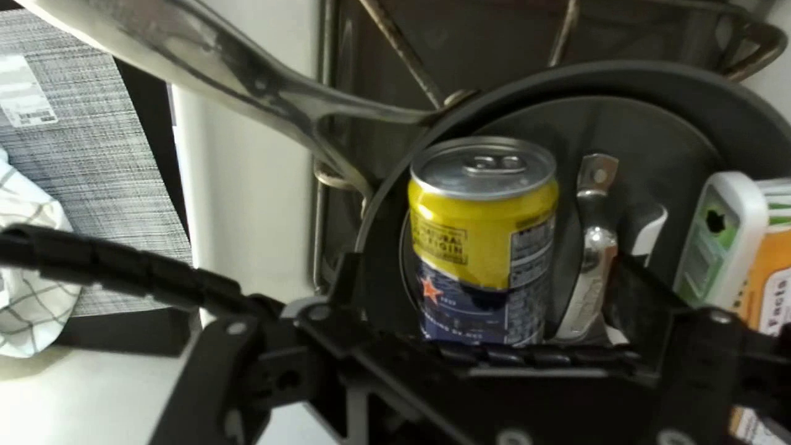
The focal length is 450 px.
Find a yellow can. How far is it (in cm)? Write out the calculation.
Pixel: (485, 237)
Endpoints: (411, 236), (553, 243)
Span in the image = √((553 - 411)² + (243 - 236)²) = 142 px
Actual span ≈ 5.3 cm
Depth = focal length × actual span / span in the image = 450 × 5.3 / 142 = 16.8 cm
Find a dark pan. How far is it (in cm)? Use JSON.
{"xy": [648, 77], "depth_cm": 16.9}
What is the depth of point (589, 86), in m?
0.186
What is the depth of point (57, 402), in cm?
52.9
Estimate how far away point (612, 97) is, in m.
0.191
